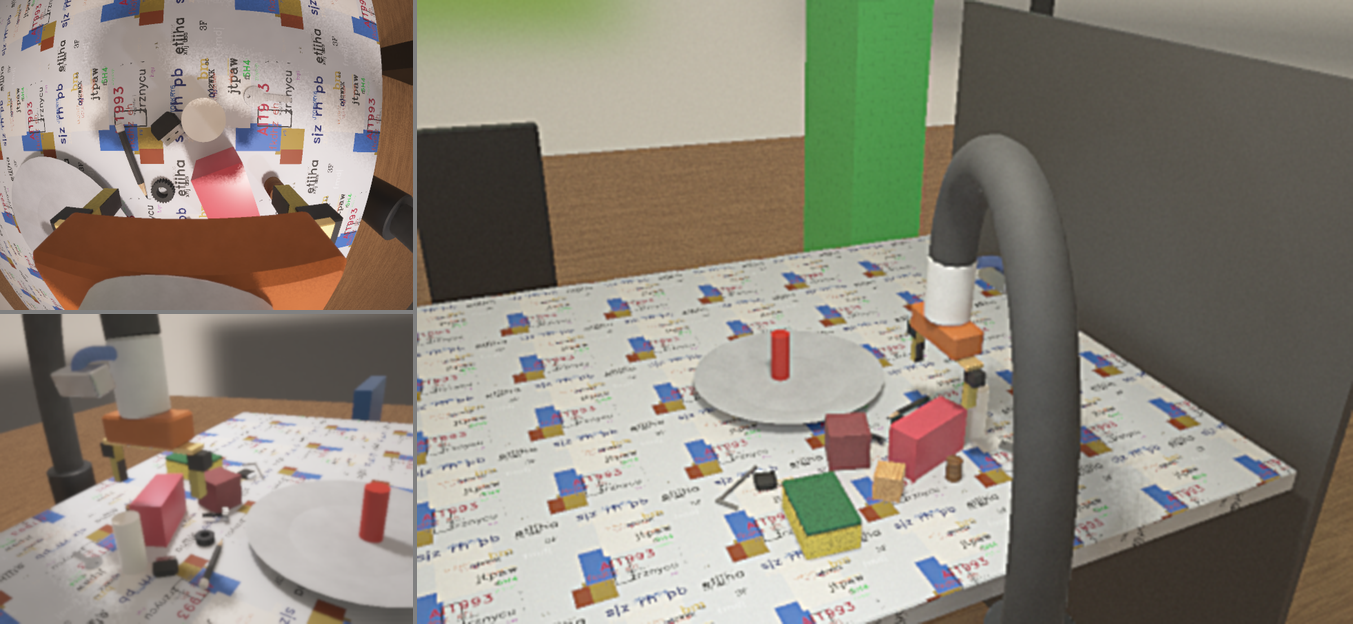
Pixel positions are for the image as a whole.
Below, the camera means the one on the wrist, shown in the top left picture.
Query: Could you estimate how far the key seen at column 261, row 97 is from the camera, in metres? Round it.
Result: 0.20
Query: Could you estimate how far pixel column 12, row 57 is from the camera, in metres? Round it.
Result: 0.18
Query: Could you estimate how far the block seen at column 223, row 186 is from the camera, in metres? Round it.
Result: 0.16
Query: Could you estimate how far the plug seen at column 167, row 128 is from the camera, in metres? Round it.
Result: 0.20
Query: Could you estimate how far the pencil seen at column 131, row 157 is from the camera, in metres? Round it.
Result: 0.21
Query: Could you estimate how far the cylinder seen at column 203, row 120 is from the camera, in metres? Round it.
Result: 0.14
